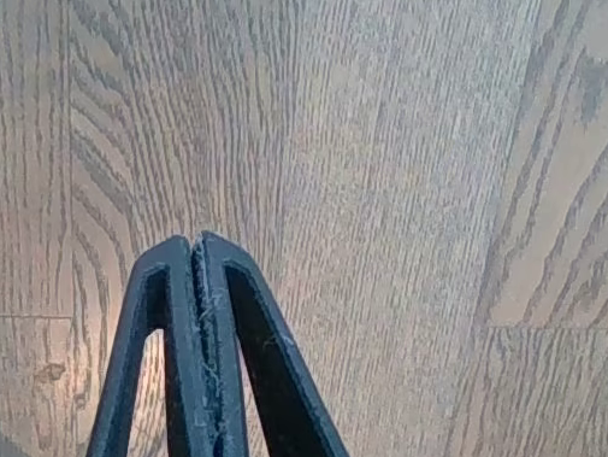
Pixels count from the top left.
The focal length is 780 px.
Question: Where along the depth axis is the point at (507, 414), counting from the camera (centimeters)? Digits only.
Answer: 53.8

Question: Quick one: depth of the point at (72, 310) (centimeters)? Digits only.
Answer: 46.5

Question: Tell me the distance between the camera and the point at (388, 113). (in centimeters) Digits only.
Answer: 46.0

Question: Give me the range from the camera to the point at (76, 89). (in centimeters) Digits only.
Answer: 42.4

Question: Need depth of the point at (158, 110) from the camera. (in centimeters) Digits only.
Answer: 43.6

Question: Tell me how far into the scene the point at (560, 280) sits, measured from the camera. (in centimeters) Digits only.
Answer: 51.3

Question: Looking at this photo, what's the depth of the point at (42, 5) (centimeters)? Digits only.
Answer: 40.7

